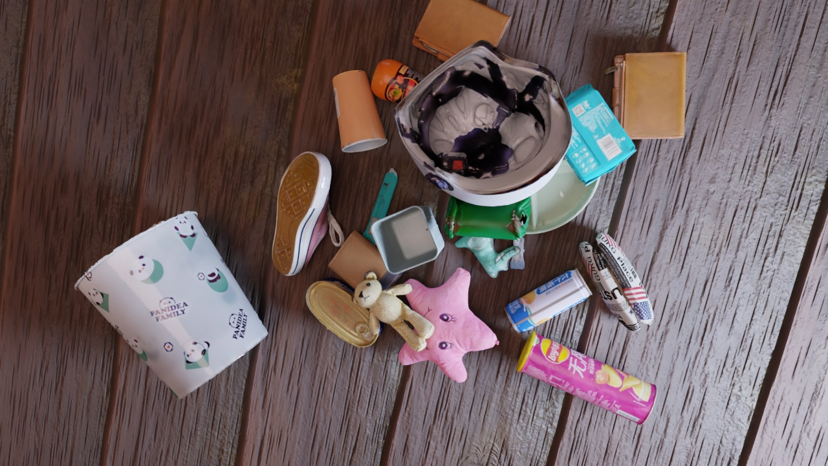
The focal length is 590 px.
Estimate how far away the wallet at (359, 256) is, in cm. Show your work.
Edges: (343, 242), (393, 284)
True size ≈ 11.4 cm
Size in pixels = √((393 - 343)² + (284 - 242)²) = 65 px
Depth = focal length × true size / size in pixels = 590 × 11.4 / 65 = 103.5 cm
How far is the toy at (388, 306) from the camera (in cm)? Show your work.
Edges: (352, 299), (434, 327)
True size ≈ 14.2 cm
Size in pixels = √((434 - 352)² + (327 - 299)²) = 87 px
Depth = focal length × true size / size in pixels = 590 × 14.2 / 87 = 96.3 cm
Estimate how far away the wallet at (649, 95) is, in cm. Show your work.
Edges: (648, 52), (648, 139)
True size ≈ 13.3 cm
Size in pixels = 139 - 52 = 87 px
Depth = focal length × true size / size in pixels = 590 × 13.3 / 87 = 90.2 cm
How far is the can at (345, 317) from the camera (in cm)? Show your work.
Edges: (314, 282), (372, 344)
True size ≈ 15.0 cm
Size in pixels = √((372 - 314)² + (344 - 282)²) = 85 px
Depth = focal length × true size / size in pixels = 590 × 15.0 / 85 = 104.1 cm
